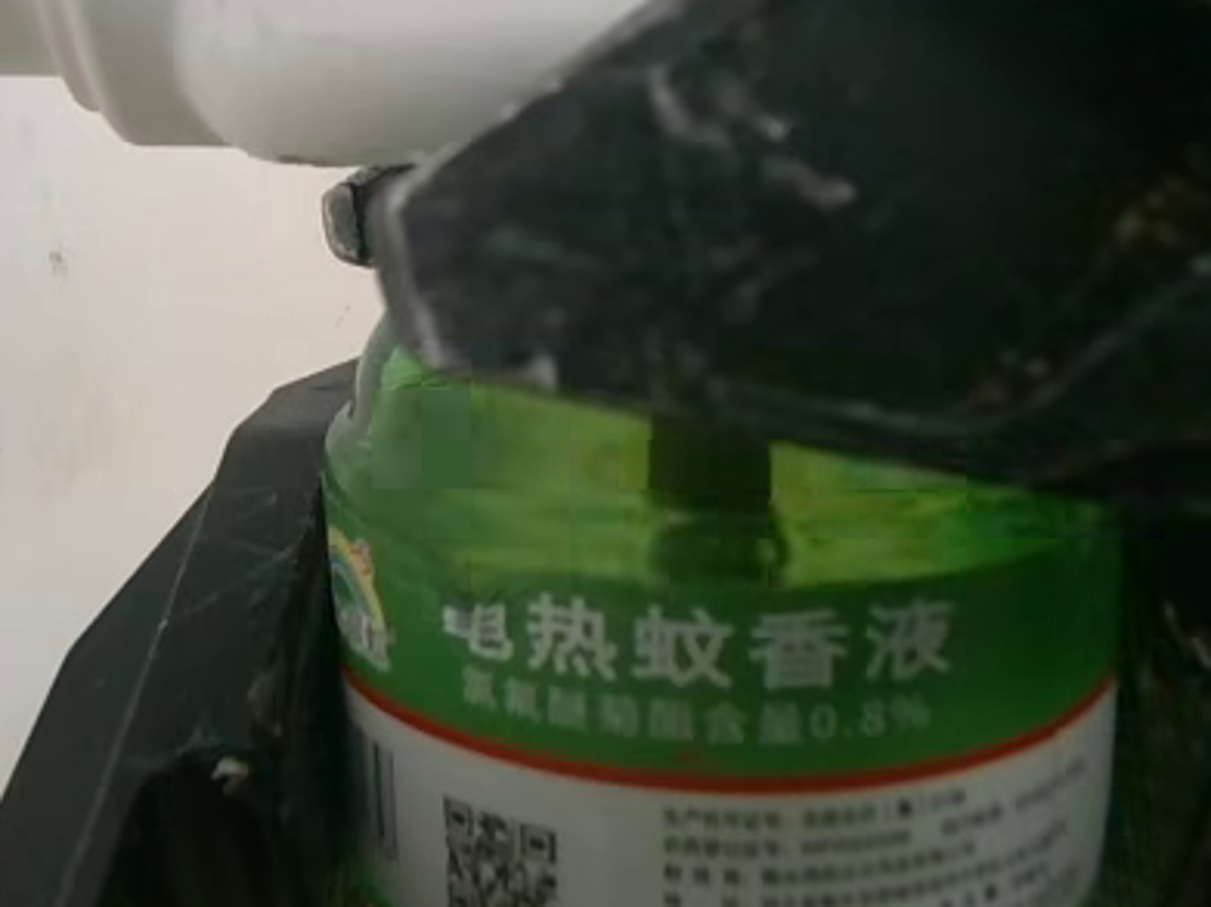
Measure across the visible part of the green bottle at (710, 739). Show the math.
Real span ≈ 4.1 cm
Opposite edges: (344, 647), (1101, 837)
Span in pixels = √((1101 - 344)² + (837 - 647)²) = 780 px
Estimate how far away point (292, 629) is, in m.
0.06
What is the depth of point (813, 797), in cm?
5.5
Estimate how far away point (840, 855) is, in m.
0.06
